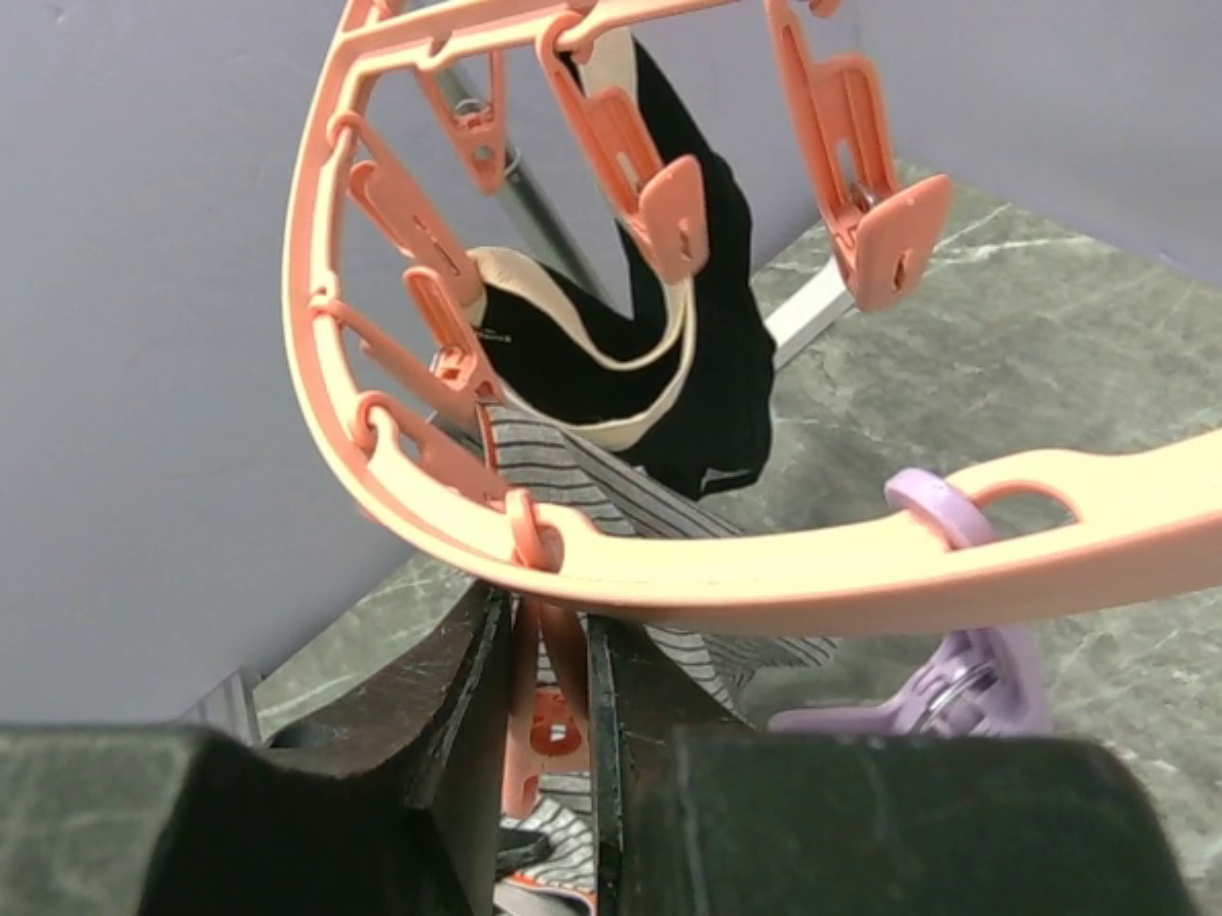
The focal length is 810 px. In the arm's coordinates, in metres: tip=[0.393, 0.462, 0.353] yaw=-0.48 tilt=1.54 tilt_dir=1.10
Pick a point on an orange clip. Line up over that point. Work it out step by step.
Orange clip: at (886, 224)
Going straight down, the gripper lands at: (551, 588)
Error right in the image: about 0.075 m
Error up in the image: about 0.062 m
Image right, in the arm's axes = (cos(yaw), sin(yaw)) = (cos(-0.48), sin(-0.48)) = (0.887, -0.462)
Image up, in the arm's axes = (-sin(yaw), cos(yaw)) = (0.462, 0.887)
Move = error right * image right + error up * image up = 0.075 * (0.887, -0.462) + 0.062 * (0.462, 0.887) = (0.095, 0.020) m
New position = tip + move = (0.393, 0.462) + (0.095, 0.020) = (0.488, 0.482) m
Length of the move = sqrt(0.095^2 + 0.020^2) = 0.097 m
Lined up already (within 0.02 m)? 0.097 >= 0.02, so no
